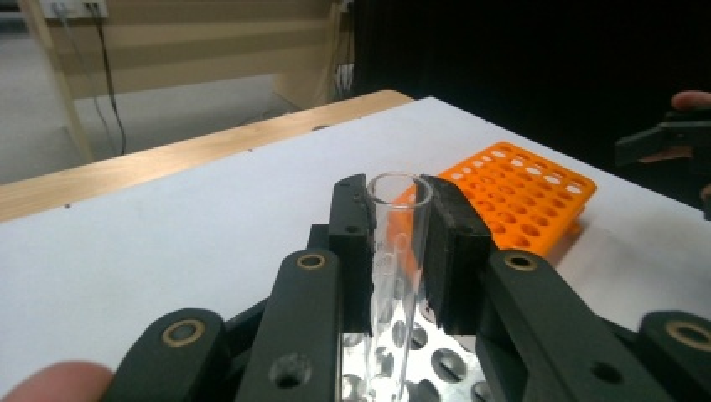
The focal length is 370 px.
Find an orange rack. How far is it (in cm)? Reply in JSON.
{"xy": [527, 195], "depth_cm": 36.9}
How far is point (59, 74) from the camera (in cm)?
124.0
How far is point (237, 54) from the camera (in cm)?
160.3
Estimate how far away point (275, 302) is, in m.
0.062
